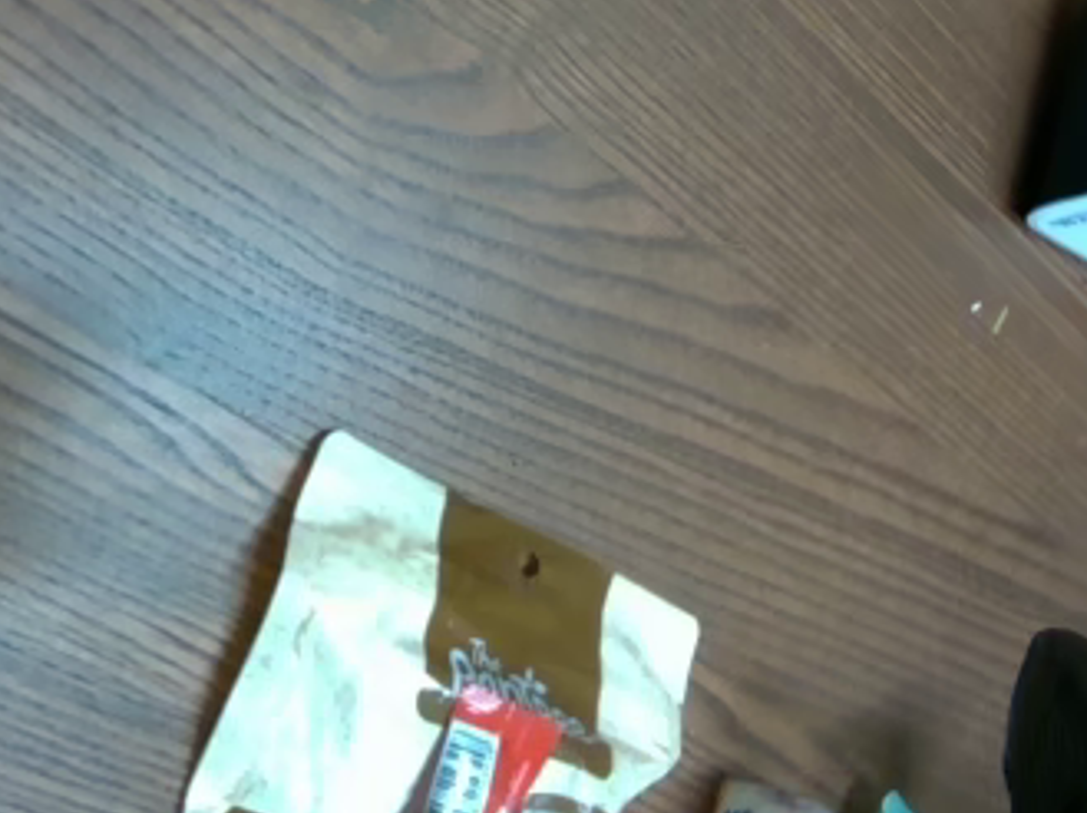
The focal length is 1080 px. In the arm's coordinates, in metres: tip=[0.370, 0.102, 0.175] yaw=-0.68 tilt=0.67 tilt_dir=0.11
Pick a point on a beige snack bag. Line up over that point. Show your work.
Beige snack bag: pixel (434, 603)
Spot straight below the gripper: (52, 442)
Error right in the picture ≈ 0.094 m
Error up in the picture ≈ -0.045 m
Picture right, in the arm's axes = (cos(yaw), sin(yaw)) = (cos(-0.68), sin(-0.68)) = (0.778, -0.629)
Picture up, in the arm's axes = (-sin(yaw), cos(yaw)) = (0.629, 0.778)
Move = error right × picture right + error up × picture up = 0.094 × (0.778, -0.629) + (-0.045) × (0.629, 0.778) = (0.045, -0.094) m
Goal = tip + move = (0.370, 0.102) + (0.045, -0.094) = (0.415, 0.008) m
Distance to move = √(0.045² + (-0.094)²) = 0.104 m
Already lined up (within 0.02 m)? 0.104 ≥ 0.02, so no
